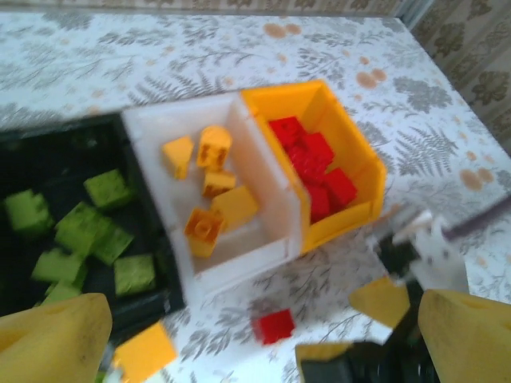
- Which direction in the image should the orange bin at (351, 144) move to be in line with the gripper? Say right or left.
- Left
- State whether the black bin at (48, 159) appears to the left or right of the gripper in the photo.
- Left
